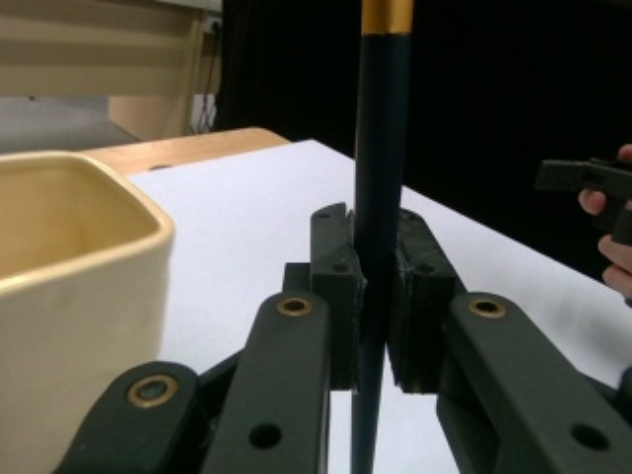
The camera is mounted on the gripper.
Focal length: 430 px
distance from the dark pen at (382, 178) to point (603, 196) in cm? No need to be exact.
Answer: 35
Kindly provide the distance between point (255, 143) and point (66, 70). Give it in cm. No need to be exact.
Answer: 119
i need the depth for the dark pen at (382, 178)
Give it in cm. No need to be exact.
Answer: 8
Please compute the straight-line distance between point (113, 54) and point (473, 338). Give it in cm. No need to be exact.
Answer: 178
